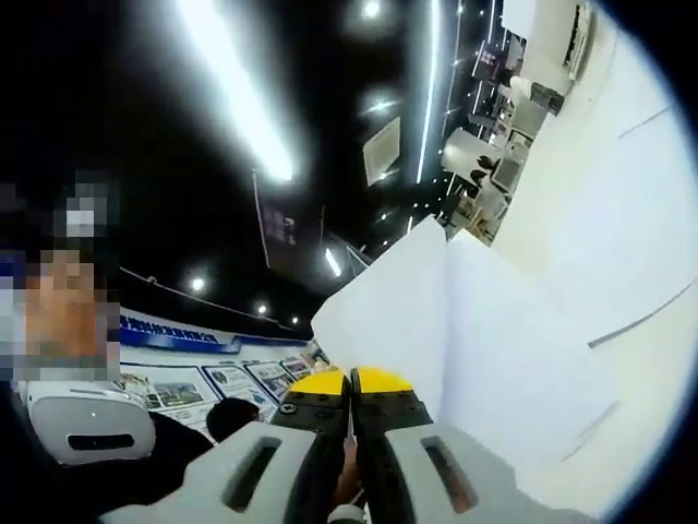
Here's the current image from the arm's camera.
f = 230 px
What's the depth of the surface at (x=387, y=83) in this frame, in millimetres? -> 2441 millimetres
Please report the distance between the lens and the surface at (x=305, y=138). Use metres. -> 2.269 metres
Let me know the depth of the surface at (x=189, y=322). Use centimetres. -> 233.6 centimetres
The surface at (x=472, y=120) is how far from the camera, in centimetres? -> 258.1 centimetres
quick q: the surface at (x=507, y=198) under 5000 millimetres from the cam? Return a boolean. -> true
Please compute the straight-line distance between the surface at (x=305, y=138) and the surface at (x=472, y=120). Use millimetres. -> 2476 millimetres
